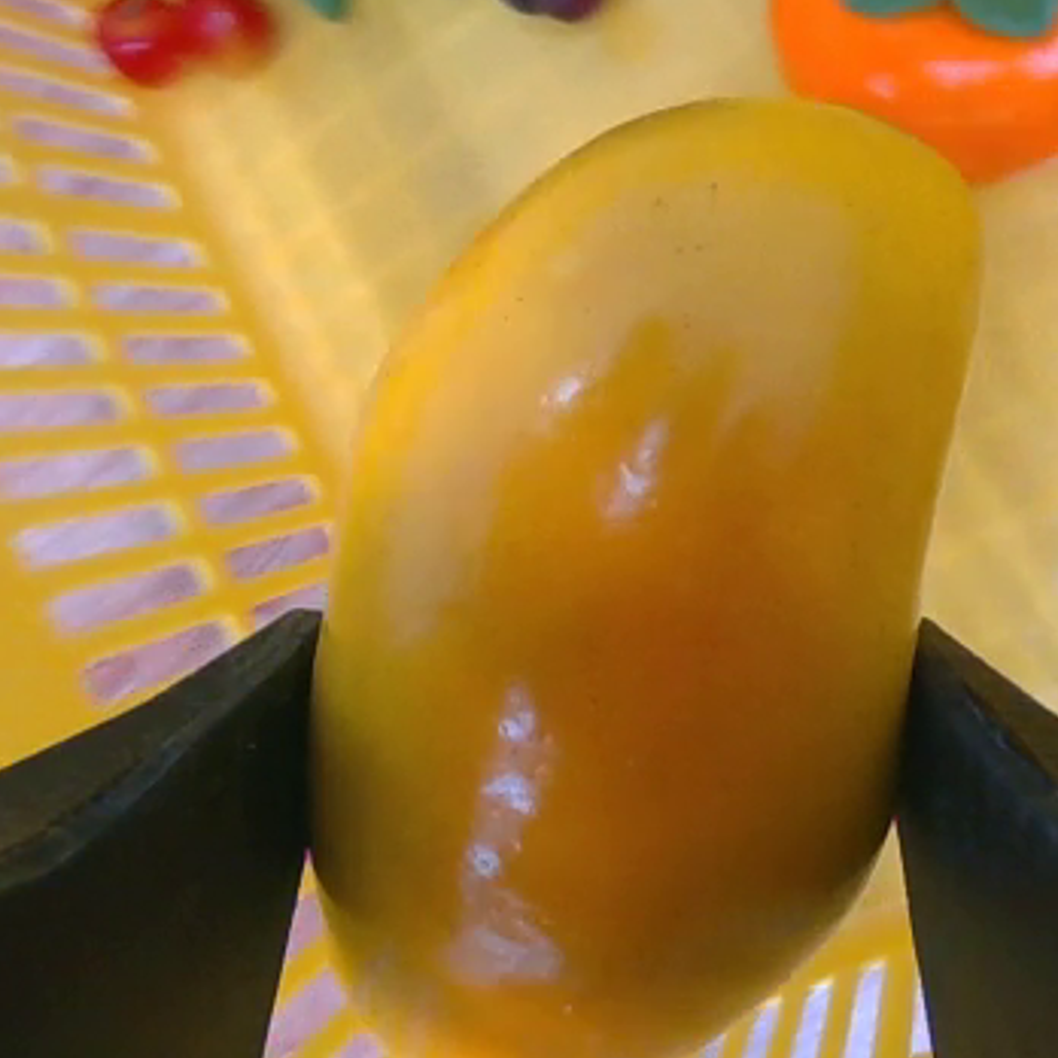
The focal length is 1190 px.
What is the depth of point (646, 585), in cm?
10.5
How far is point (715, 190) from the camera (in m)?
0.107
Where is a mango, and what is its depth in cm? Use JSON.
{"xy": [658, 421], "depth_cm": 10.3}
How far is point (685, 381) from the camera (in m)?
0.103
